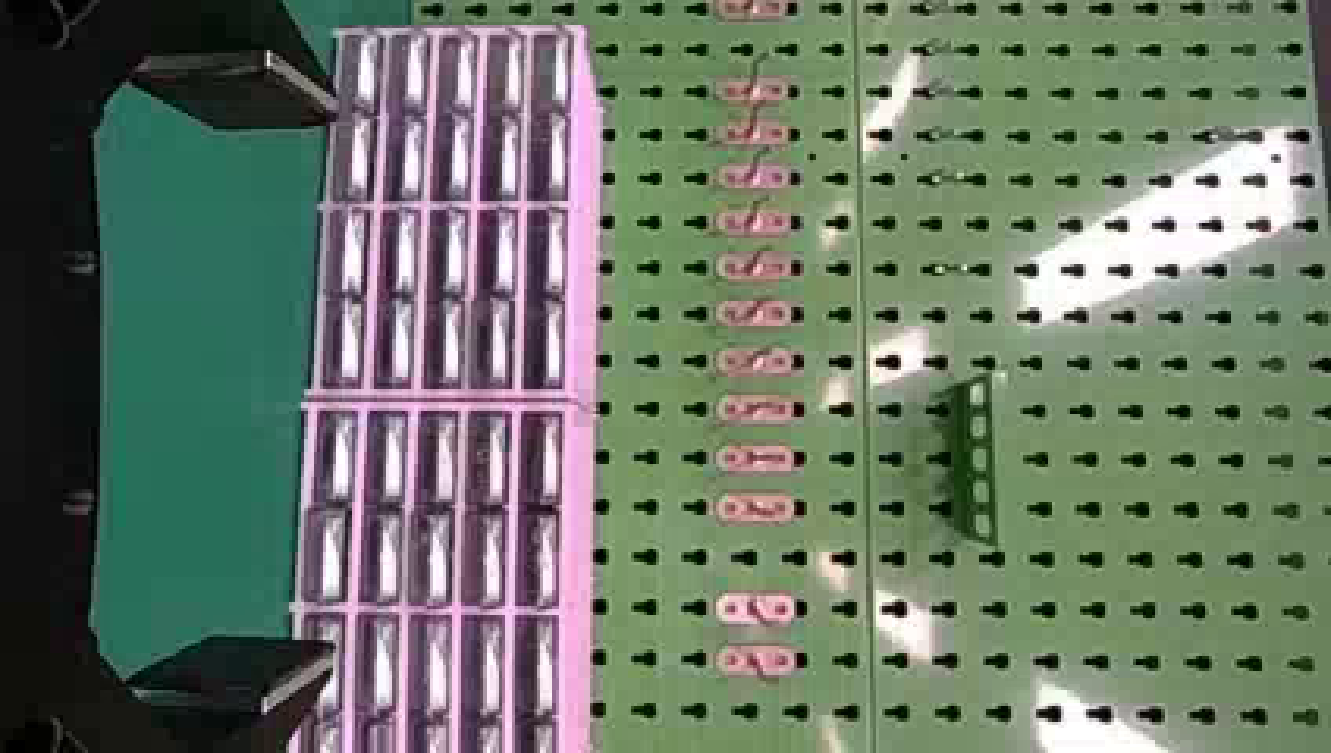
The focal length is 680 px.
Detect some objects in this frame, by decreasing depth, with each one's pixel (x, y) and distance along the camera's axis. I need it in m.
1. pink pegboard hook: [729, 89], 0.739 m
2. pink pegboard hook: [754, 133], 0.733 m
3. pink pegboard hook: [754, 177], 0.727 m
4. pink pegboard hook: [754, 221], 0.721 m
5. pink pegboard hook: [764, 265], 0.715 m
6. pink pegboard hook: [764, 312], 0.709 m
7. pink pegboard hook: [732, 362], 0.704 m
8. pink pegboard hook: [736, 409], 0.698 m
9. pink pegboard hook: [736, 459], 0.692 m
10. pink pegboard hook: [732, 506], 0.686 m
11. green metal pegboard: [1043, 469], 0.683 m
12. pink pegboard hook: [764, 610], 0.672 m
13. pink pegboard hook: [767, 663], 0.665 m

